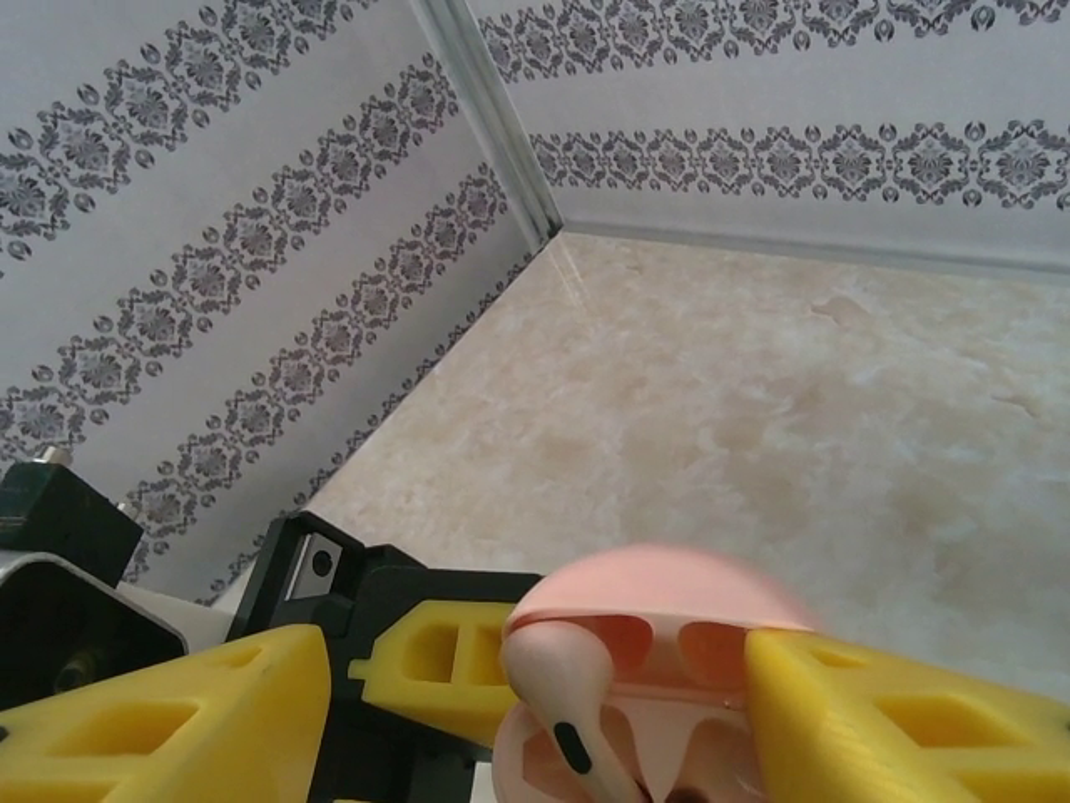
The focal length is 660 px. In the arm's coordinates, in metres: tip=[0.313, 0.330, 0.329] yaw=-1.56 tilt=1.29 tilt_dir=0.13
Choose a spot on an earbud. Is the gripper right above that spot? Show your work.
Earbud: at (552, 695)
Where the gripper would land: (539, 657)
Error right in the picture ≈ 0.003 m
Error up in the picture ≈ -0.007 m
Picture right, in the arm's axes = (cos(yaw), sin(yaw)) = (cos(-1.56), sin(-1.56)) = (0.011, -1.000)
Picture up, in the arm's axes = (-sin(yaw), cos(yaw)) = (1.000, 0.011)
Move = error right · picture right + error up · picture up = 0.003 · (0.011, -1.000) + (-0.007) · (1.000, 0.011) = (-0.007, -0.003) m
Goal = tip + move = (0.313, 0.330) + (-0.007, -0.003) = (0.306, 0.327) m
Length of the move = √((-0.007)² + (-0.003)²) = 0.008 m
Lined up (within 0.02 m)? 0.008 < 0.02, so yes
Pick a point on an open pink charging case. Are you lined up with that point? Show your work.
Open pink charging case: at (669, 594)
Where the gripper would land: (539, 657)
Error right in the picture ≈ 0.020 m
Error up in the picture ≈ 0.004 m
Picture right, in the arm's axes = (cos(yaw), sin(yaw)) = (cos(-1.56), sin(-1.56)) = (0.011, -1.000)
Picture up, in the arm's axes = (-sin(yaw), cos(yaw)) = (1.000, 0.011)
Move = error right · picture right + error up · picture up = 0.020 · (0.011, -1.000) + 0.004 · (1.000, 0.011) = (0.004, -0.020) m
Goal = tip + move = (0.313, 0.330) + (0.004, -0.020) = (0.317, 0.310) m
Length of the move = √(0.004² + (-0.020)²) = 0.02040 m
Lined up (within 0.02 m)? 0.02040 ≥ 0.02, so no
